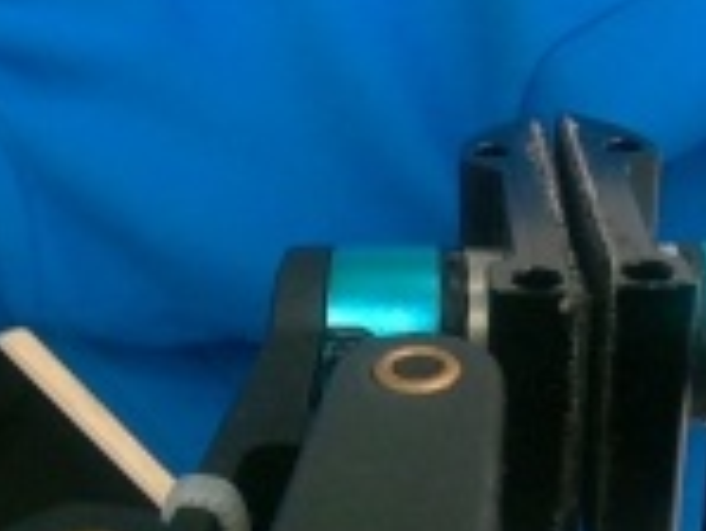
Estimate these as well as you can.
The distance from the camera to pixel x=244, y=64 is 17.8 centimeters.
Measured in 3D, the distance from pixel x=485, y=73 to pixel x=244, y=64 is 4.1 centimeters.
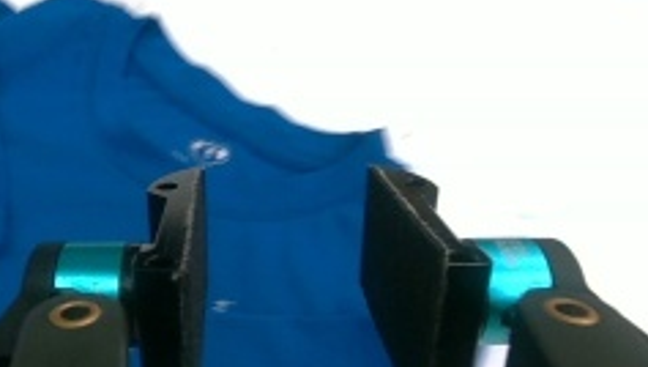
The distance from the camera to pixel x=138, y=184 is 22.4 centimeters.
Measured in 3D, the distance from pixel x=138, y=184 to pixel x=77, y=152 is 3.0 centimeters.
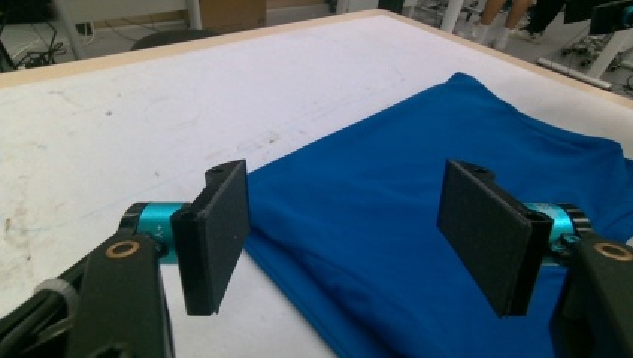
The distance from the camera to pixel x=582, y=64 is 241.0 centimeters.
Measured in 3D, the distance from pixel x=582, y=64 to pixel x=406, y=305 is 310.7 centimeters.
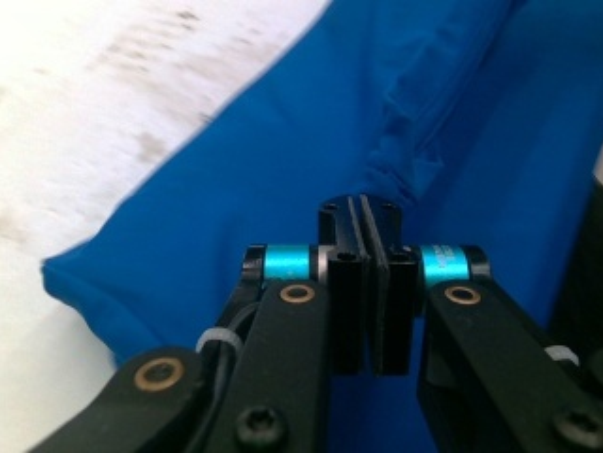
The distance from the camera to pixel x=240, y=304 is 8.3 centimeters.
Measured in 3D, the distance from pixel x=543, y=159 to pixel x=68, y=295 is 19.2 centimeters.
